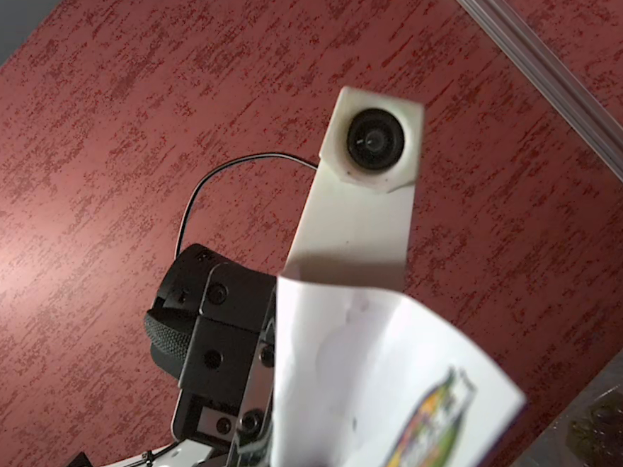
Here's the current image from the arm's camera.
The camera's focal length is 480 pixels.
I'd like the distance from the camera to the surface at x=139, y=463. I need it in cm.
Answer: 32.7 centimetres.
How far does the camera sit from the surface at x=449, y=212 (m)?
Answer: 0.723 metres.
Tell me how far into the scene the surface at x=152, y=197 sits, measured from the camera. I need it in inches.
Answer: 28.4 inches.
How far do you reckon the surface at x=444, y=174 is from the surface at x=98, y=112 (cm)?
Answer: 52.9 centimetres.
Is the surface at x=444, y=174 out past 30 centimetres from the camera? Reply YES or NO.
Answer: YES.
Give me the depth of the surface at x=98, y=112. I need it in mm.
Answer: 720 millimetres.
